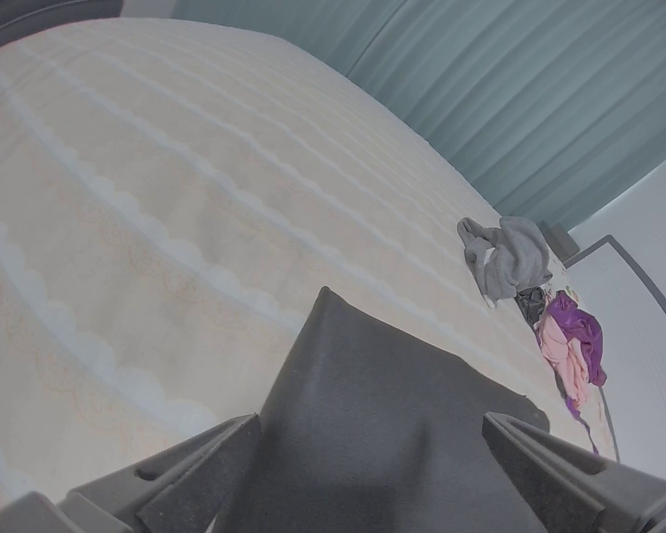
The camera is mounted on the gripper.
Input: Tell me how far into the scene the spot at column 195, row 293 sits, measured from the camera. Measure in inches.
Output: 5.3 inches or so.
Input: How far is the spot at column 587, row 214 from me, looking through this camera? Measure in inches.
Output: Close to 42.1 inches.
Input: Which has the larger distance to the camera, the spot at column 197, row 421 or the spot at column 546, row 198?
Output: It would be the spot at column 546, row 198.
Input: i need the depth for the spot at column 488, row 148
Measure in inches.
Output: That's 46.7 inches.
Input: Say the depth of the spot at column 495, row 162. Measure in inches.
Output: I'd say 47.7 inches.
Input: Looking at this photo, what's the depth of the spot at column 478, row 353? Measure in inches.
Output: Looks like 9.2 inches.
